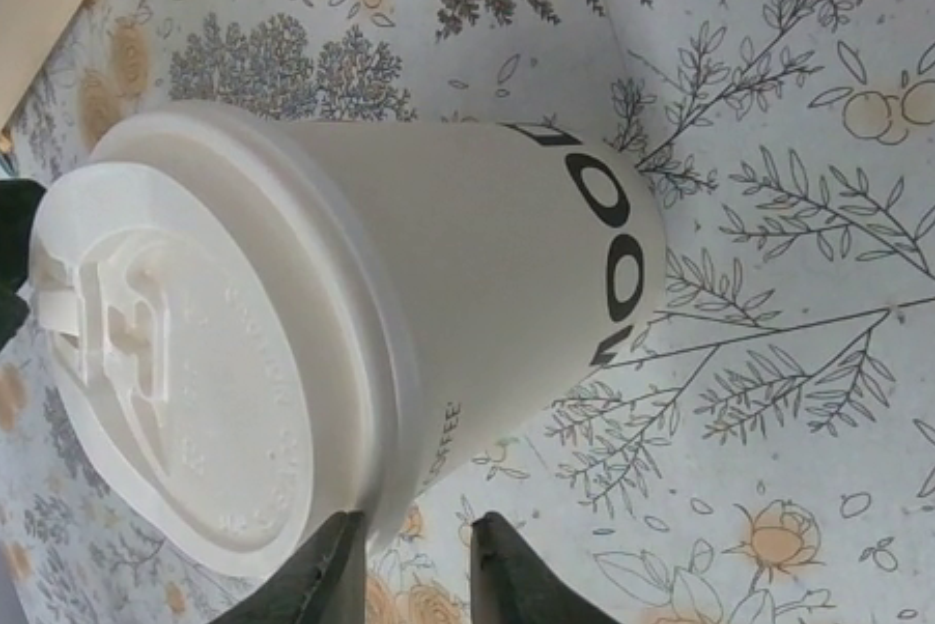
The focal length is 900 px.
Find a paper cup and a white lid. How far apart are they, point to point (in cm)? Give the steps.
Paper cup: at (336, 289), depth ~ 13.2 cm
White lid: at (177, 376), depth ~ 15.8 cm
Gap in the image plane ~ 3.3 cm
Depth gap = 15.8 - 13.2 = 2.6 cm
Straight-line distance = sqrt(gap in the image plane**2 + depth gap**2) = sqrt(3.3**2 + 2.6**2) = 4.2 cm
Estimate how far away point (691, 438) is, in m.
0.229
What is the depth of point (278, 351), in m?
0.134
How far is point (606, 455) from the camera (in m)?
0.251
